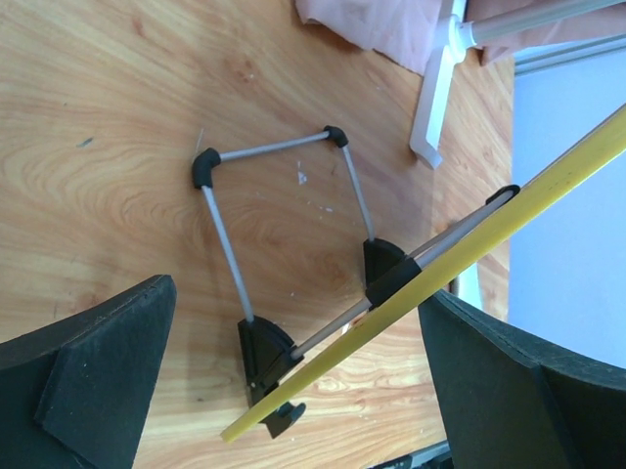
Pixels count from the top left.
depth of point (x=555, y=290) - 81.9 cm
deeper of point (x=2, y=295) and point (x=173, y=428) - Point (x=173, y=428)
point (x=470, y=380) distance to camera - 10.4 cm
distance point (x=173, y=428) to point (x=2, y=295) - 11.1 cm
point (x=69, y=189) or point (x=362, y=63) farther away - Point (x=362, y=63)
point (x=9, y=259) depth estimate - 16.3 cm
